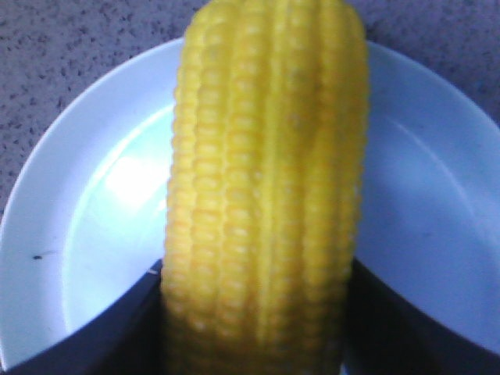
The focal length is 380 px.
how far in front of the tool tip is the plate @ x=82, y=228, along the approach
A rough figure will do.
The fingertips would draw even with the plate after a forward move of 1 inch.

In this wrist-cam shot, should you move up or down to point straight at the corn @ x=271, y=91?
For pointing at the corn, the required shift in the wrist image is up.

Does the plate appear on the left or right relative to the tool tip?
Measured against the claw, the plate lies left.

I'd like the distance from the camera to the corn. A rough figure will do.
The corn has a depth from the camera of 3 inches.

